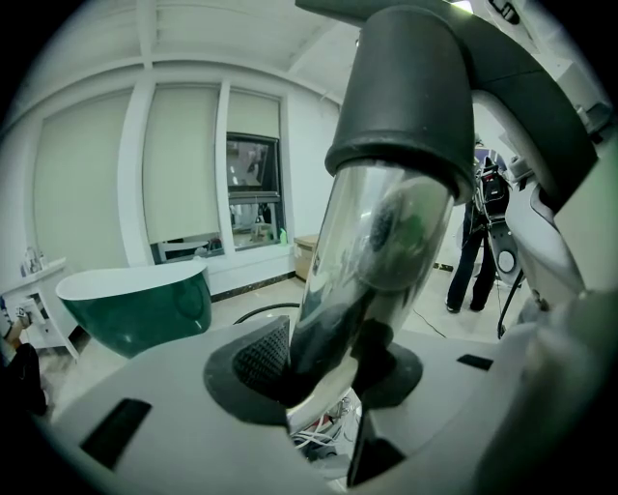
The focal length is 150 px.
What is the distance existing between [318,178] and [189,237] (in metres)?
1.738

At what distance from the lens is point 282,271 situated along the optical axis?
5.915ft

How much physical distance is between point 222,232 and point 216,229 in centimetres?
12.4

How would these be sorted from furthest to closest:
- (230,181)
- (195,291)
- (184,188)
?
(230,181), (184,188), (195,291)

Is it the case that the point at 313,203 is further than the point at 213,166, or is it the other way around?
the point at 313,203

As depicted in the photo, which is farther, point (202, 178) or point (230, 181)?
point (230, 181)

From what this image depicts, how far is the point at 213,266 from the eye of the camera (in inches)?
51.67

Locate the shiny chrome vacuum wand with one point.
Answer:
(372, 260)

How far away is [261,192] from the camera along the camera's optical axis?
5.698 feet

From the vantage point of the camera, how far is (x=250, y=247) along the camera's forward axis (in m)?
1.705

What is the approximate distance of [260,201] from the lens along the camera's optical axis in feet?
5.735

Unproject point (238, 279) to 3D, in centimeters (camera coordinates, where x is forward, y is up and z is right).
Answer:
(147.6, -38.7, -79.7)

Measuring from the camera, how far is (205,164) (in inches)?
47.80

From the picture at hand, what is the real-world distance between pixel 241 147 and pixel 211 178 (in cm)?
55.4

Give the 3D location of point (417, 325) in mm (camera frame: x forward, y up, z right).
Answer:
(891, -622, 818)

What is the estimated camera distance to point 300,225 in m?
1.845

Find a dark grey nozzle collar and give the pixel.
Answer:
(410, 91)

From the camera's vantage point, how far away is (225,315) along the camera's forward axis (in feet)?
3.745

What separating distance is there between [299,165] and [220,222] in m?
1.159
